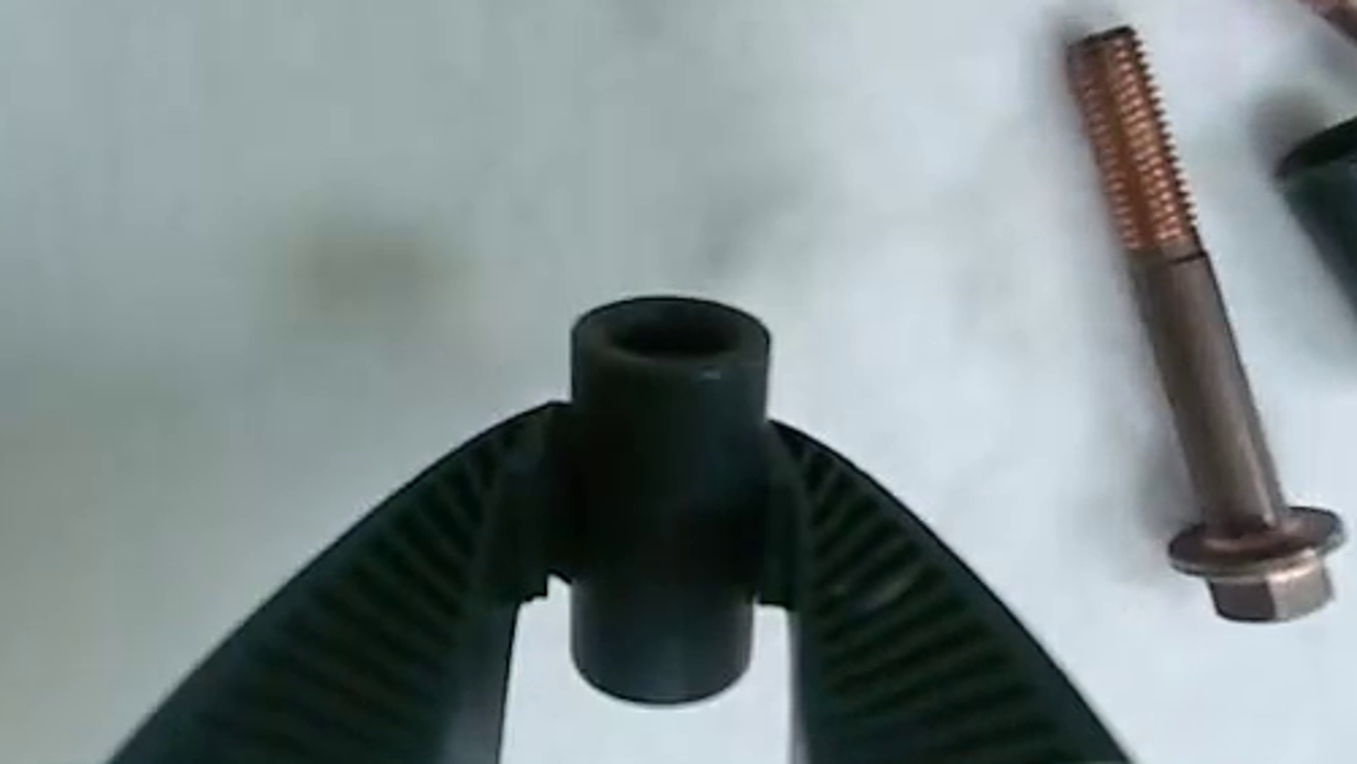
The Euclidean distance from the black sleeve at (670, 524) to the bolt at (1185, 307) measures 7.5 centimeters.
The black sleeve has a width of 2.2 centimeters.
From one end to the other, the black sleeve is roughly 4.2 centimeters.
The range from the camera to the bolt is 15.4 centimeters.
